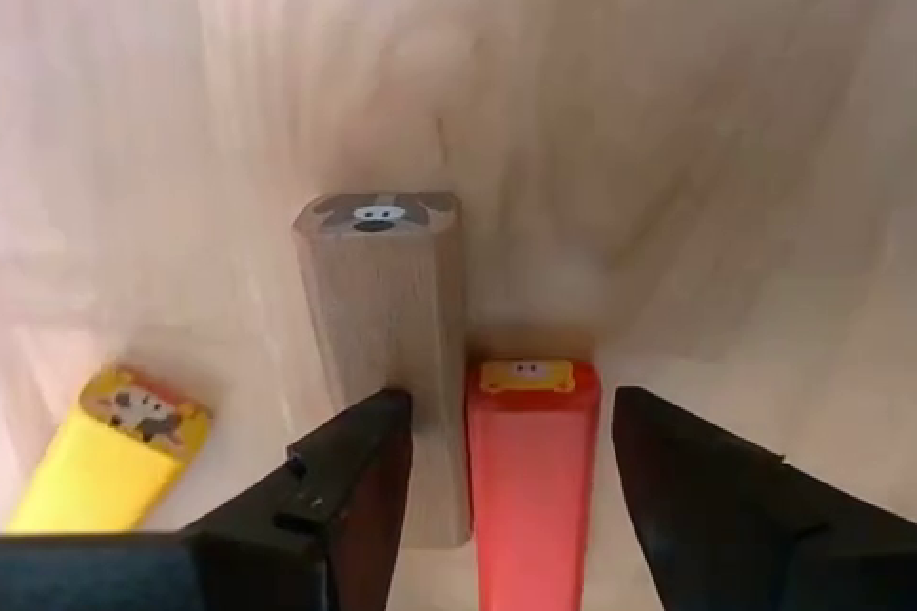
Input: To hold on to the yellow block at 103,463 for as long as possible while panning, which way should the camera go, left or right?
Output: Left
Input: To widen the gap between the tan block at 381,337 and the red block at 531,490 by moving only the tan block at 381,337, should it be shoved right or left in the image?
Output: Left
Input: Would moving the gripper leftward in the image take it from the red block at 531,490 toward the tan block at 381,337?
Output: Yes
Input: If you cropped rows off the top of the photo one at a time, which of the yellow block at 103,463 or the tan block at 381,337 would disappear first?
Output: The tan block
